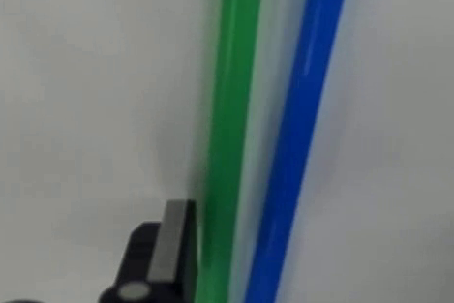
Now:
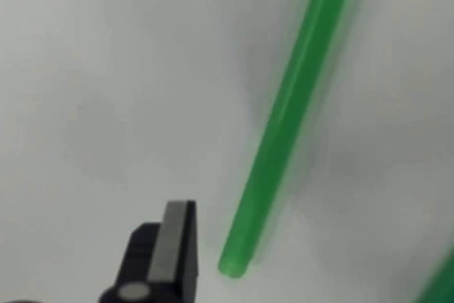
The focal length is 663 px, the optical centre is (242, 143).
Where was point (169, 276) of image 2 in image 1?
on the gripper
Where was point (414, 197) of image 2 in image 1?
[3, 142]
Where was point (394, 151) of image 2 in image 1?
out of view
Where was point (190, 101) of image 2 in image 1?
out of view
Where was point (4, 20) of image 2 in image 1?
out of view
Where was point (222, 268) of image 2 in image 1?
out of view
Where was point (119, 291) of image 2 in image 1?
on the gripper
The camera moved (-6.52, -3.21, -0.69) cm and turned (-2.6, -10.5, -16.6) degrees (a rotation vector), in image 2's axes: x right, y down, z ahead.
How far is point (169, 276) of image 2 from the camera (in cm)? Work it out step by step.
Same point in image 1: it moves with the camera, so can't triangulate
Estimated depth ≈ 12.1 cm
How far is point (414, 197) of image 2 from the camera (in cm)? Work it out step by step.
Same point in image 1: (3, 142)
Lens distortion: small
Corrected for the turn = (3, 142) rotated by (2.6, 10.5, 16.6) degrees = (145, 65)
Parallax in x = 145 - 414 = -269 px
Pixels from centre = 145 - 242 = -97 px
Depth = (focal length × move right - pixels from centre × move ahead) / parallax = (663 × (-6.52) - (-97) × (-0.69)) / (-269) = (-4322.76 - 66.93) / (-269) = -4389.69 / (-269) = 16.3 cm
